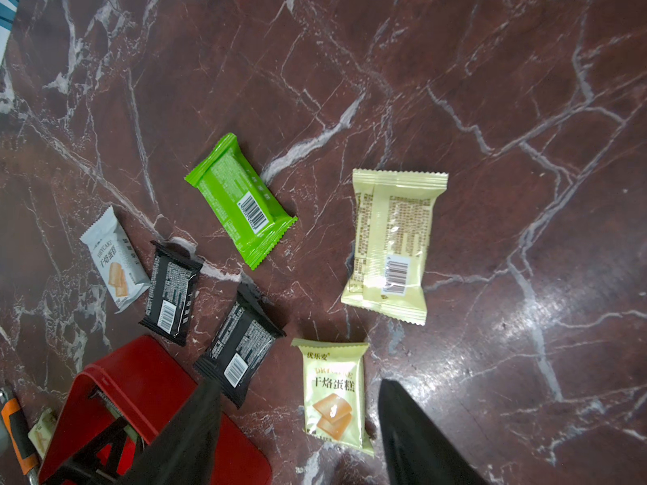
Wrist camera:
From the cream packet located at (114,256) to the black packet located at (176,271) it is 75 millimetres.
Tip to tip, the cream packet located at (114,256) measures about 85 millimetres.
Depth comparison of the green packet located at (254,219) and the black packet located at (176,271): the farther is the black packet.
